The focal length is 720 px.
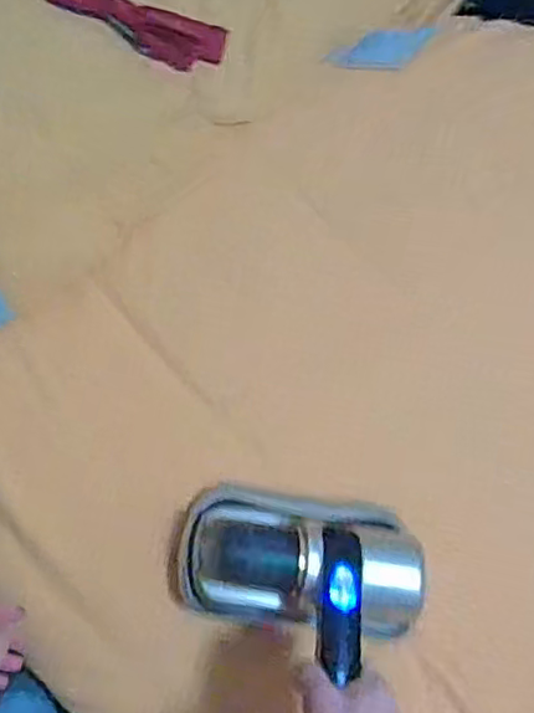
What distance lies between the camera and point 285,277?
2.699ft

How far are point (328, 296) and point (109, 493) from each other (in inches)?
12.90

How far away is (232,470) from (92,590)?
8.04 inches

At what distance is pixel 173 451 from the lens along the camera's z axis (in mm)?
794

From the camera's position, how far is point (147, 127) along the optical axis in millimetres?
763

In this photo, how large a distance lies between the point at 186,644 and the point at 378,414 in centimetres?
32.9

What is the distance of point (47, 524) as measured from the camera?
74.3cm

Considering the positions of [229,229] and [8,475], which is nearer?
[8,475]

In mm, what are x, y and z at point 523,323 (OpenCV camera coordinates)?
(255, -33, 793)

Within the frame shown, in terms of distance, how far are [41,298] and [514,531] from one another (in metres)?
0.55

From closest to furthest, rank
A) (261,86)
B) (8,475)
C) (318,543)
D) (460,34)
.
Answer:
(318,543) < (8,475) < (261,86) < (460,34)

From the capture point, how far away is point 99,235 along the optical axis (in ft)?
2.48

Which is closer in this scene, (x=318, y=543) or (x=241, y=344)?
(x=318, y=543)

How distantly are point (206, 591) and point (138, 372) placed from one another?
0.25 meters

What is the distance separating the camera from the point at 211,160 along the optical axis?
2.610 feet

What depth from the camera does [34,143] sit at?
0.70m

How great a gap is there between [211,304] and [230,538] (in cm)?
26.5

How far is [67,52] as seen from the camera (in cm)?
70.6

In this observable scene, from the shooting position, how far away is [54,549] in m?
0.74

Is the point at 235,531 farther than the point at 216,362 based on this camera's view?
No

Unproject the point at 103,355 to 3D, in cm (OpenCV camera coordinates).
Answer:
(-18.1, 0.0, 77.0)

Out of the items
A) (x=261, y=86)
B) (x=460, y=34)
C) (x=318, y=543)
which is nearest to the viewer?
(x=318, y=543)

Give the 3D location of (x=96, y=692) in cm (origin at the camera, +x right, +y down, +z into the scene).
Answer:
(-17.9, 35.2, 72.5)
